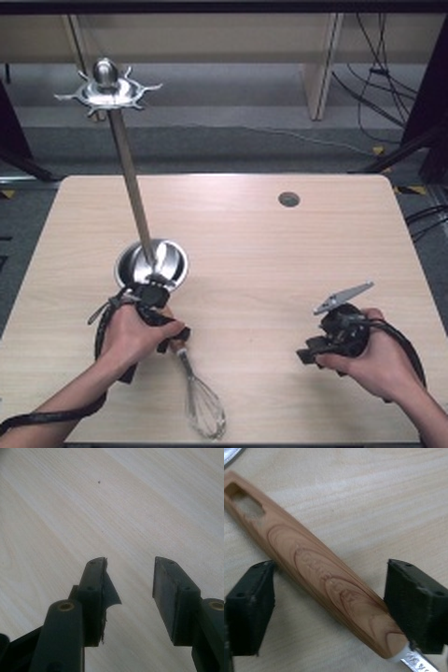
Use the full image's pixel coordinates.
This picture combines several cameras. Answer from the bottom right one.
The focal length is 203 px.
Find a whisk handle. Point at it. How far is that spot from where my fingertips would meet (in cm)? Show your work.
Where the fingertips would meet: at (330, 573), depth ~ 11.4 cm
Whisk handle: at (312, 564), depth ~ 9.6 cm
Forward = object depth - fingertip depth = 9.6 - 11.4 = -1.8 cm
Right of the fingertips ~ -1.0 cm
Down from the fingertips ~ -0.6 cm
Distance = sqrt(forward**2 + right**2 + down**2) = sqrt((-1.8)**2 + (-1.0)**2 + (-0.6)**2) = 2.1 cm
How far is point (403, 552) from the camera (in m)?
0.125
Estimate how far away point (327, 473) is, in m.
0.121
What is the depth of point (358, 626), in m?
0.094
